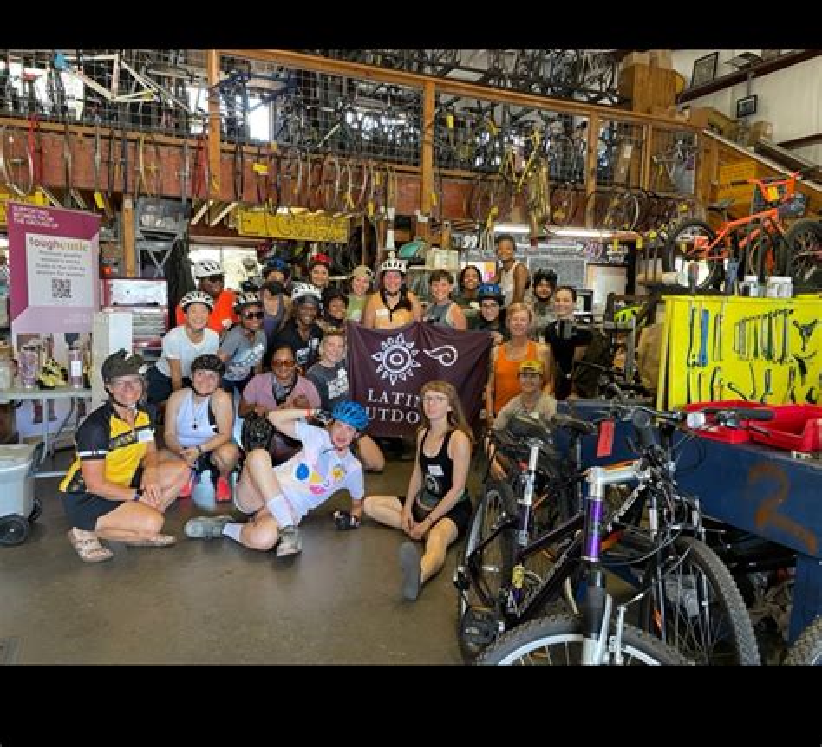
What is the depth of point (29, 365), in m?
4.688
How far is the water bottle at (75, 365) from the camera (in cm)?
480.9
